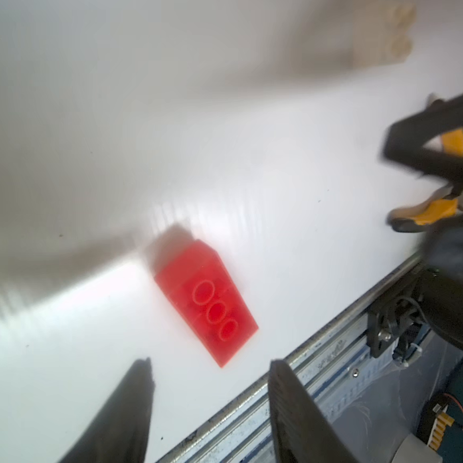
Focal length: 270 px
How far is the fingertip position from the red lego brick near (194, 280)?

4.3 cm

